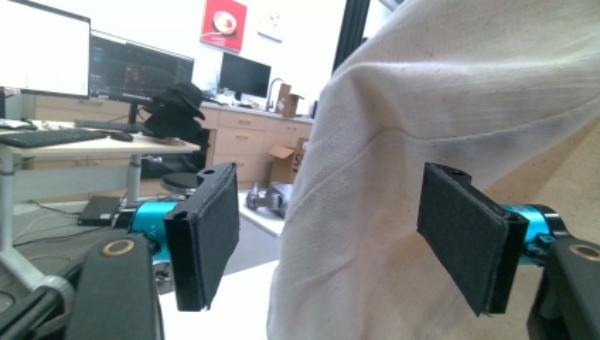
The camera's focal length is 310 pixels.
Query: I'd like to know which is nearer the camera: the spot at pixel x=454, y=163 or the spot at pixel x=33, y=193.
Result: spot at pixel x=454, y=163
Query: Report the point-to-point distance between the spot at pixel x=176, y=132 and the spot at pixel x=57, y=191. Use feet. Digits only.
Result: 2.2
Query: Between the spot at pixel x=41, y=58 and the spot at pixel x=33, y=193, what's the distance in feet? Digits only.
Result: 2.1
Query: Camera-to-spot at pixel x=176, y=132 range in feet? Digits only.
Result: 5.1
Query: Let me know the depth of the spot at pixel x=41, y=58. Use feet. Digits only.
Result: 4.1
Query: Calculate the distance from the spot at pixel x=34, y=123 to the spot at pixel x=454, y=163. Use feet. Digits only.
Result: 5.7
